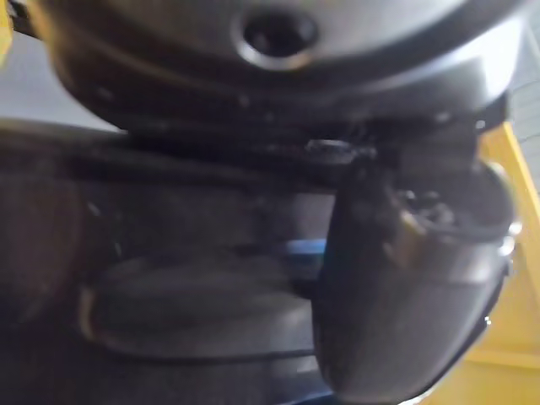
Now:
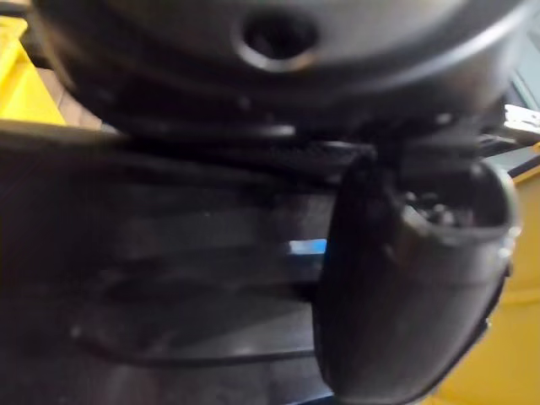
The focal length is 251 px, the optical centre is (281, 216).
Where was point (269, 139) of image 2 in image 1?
on the gripper
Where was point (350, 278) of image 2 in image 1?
on the gripper
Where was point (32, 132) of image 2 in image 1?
moved
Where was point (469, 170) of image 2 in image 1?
on the gripper
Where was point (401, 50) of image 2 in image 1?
moved
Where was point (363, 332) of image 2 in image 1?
on the gripper
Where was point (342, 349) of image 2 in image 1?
on the gripper
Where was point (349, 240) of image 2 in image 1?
on the gripper
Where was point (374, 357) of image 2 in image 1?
on the gripper
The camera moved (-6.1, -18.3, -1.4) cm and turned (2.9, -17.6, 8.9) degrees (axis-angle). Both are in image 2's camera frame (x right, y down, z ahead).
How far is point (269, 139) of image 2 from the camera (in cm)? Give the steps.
Same point in image 1: it moves with the camera, so can't triangulate
Depth by eye ~ 5.6 cm
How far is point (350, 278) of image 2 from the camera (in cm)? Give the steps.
Same point in image 1: it moves with the camera, so can't triangulate
Depth by eye ~ 6.4 cm
